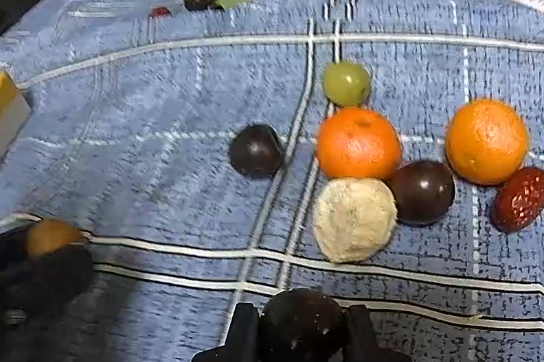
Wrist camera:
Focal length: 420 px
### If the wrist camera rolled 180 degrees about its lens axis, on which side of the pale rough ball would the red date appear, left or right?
left

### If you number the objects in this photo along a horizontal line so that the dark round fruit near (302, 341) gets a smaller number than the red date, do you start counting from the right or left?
left

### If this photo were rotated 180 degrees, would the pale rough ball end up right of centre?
no

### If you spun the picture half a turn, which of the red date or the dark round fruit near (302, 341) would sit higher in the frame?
the dark round fruit

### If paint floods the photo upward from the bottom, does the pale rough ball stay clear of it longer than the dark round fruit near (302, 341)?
yes

